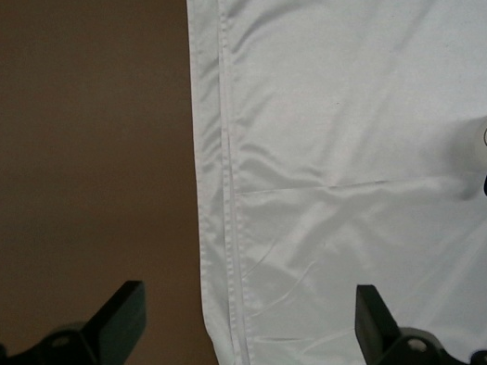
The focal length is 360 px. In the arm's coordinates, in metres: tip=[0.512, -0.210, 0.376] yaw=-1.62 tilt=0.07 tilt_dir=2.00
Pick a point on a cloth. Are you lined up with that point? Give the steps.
Cloth: at (350, 58)
Going straight down, the gripper lands at: (283, 176)
Error right in the picture ≈ 0.098 m
Error up in the picture ≈ 0.168 m
Picture right, in the arm's axes = (cos(yaw), sin(yaw)) = (cos(-1.62), sin(-1.62)) = (-0.049, -0.999)
Picture up, in the arm's axes = (-sin(yaw), cos(yaw)) = (0.999, -0.049)
Move = error right × picture right + error up × picture up = 0.098 × (-0.049, -0.999) + 0.168 × (0.999, -0.049) = (0.163, -0.106) m
Goal = tip + move = (0.512, -0.210) + (0.163, -0.106) = (0.675, -0.316) m
Length of the move = √(0.163² + (-0.106)²) = 0.194 m
Lined up (within 0.02 m)? 0.194 ≥ 0.02, so no
